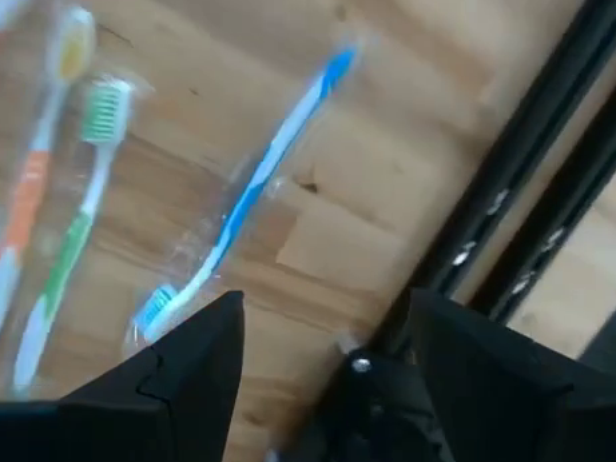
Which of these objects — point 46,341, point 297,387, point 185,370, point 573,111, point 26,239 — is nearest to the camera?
point 185,370

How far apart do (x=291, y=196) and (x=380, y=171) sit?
5.2 cm

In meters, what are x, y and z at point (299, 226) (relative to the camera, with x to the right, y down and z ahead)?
(-0.005, -0.003, 0.243)

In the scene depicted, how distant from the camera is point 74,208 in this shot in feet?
0.667

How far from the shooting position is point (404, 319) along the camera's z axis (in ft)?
0.929

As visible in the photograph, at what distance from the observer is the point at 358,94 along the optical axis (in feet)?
0.733

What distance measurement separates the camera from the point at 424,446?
0.823ft

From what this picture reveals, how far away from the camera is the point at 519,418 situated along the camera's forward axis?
65mm

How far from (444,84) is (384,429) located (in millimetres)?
201

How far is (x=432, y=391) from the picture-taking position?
0.095 m

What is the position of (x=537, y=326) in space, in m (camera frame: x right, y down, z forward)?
(0.169, 0.070, 0.323)

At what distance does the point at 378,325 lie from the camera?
0.938ft

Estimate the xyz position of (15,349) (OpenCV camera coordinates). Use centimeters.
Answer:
(-15.5, 6.2, 22.1)

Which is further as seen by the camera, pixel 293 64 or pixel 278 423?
pixel 278 423

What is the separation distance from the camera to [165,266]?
22.9 centimetres

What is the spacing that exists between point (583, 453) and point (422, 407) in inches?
9.71

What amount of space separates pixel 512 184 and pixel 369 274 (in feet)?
0.324

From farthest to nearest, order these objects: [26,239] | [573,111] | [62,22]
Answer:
[573,111] → [26,239] → [62,22]

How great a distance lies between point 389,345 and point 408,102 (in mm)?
150

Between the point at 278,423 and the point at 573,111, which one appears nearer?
the point at 573,111

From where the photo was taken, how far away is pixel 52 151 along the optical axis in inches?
7.53

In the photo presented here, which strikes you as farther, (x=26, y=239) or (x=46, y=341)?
(x=46, y=341)

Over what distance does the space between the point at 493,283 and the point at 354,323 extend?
96mm
